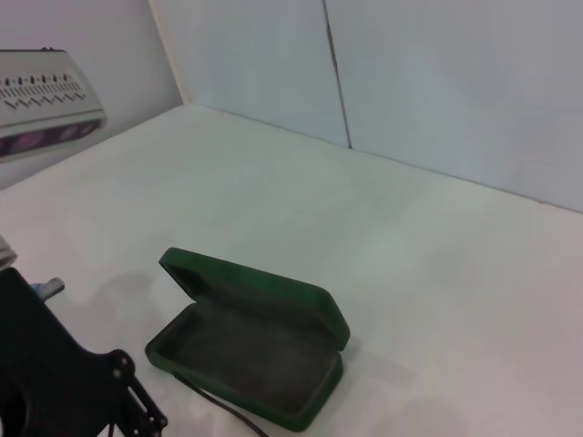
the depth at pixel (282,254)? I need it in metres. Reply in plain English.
Pixel (282,254) appears at a camera distance of 0.56 metres.
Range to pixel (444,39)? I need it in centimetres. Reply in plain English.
Pixel (444,39) lies at roughly 52 centimetres from the camera.
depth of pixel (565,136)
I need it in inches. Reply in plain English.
Pixel (565,136) sits 19 inches from the camera.
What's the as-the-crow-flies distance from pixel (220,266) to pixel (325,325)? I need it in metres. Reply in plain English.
Pixel (220,266) and pixel (325,325) sit about 0.09 metres from each other.
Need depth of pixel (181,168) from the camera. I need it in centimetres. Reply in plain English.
Pixel (181,168) is at a depth of 78 centimetres.
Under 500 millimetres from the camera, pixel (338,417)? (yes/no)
Yes.
